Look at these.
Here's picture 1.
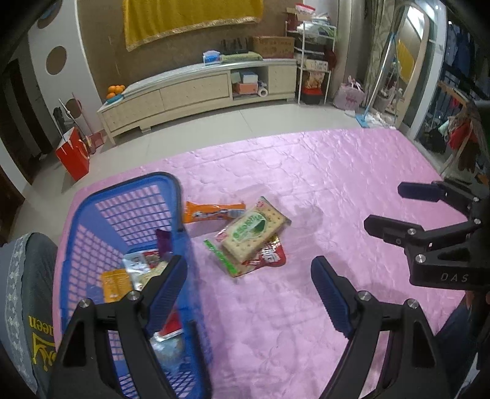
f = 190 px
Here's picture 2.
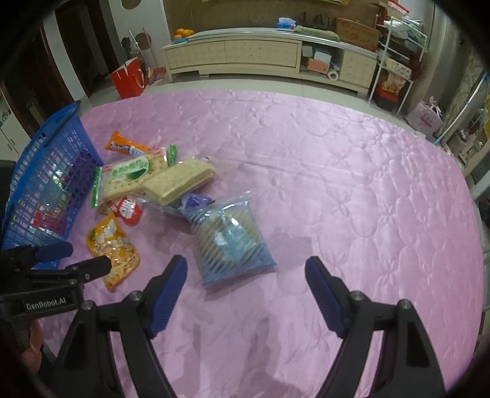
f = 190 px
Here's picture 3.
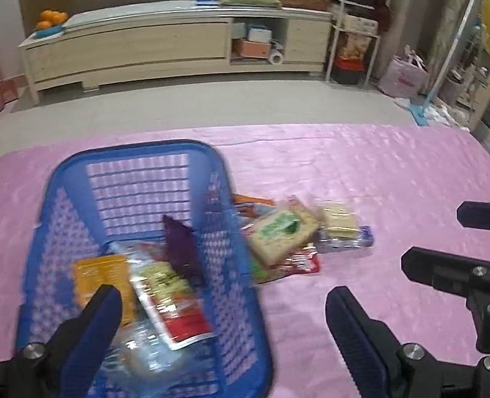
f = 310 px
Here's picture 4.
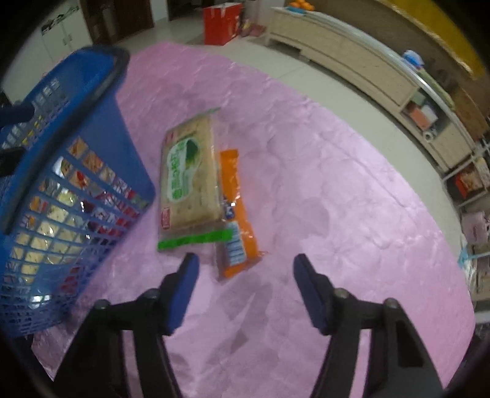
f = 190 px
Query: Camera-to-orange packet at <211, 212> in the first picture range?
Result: approximately 290 millimetres
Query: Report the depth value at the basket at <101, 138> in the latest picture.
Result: approximately 65 millimetres
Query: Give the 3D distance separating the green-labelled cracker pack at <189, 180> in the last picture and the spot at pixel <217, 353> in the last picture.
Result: approximately 138 millimetres
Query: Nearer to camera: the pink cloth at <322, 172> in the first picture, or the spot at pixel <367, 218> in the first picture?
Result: the spot at pixel <367, 218> in the first picture
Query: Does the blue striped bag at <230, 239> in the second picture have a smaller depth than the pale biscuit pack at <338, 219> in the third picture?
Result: yes
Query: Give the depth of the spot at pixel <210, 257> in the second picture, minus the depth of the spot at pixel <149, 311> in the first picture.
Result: 87 millimetres
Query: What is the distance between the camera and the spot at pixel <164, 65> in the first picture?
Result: approximately 1175 millimetres
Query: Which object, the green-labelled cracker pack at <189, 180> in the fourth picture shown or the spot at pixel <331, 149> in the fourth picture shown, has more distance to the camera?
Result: the spot at pixel <331, 149> in the fourth picture shown
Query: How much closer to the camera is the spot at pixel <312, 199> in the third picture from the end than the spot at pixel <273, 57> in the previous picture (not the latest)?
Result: 1377 millimetres
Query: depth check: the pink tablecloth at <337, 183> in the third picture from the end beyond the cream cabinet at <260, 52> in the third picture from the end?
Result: no
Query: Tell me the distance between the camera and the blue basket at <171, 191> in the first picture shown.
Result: approximately 193 millimetres
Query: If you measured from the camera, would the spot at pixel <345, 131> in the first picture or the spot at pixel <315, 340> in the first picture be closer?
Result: the spot at pixel <315, 340> in the first picture
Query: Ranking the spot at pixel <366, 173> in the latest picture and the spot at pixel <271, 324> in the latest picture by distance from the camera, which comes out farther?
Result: the spot at pixel <366, 173> in the latest picture
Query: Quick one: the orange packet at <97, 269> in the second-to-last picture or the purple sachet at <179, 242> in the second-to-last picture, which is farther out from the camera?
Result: the purple sachet
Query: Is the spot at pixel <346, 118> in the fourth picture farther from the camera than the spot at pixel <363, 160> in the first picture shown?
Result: yes
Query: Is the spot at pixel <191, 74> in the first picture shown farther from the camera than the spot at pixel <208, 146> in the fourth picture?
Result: yes
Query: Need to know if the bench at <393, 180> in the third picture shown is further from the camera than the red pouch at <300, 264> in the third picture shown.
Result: yes
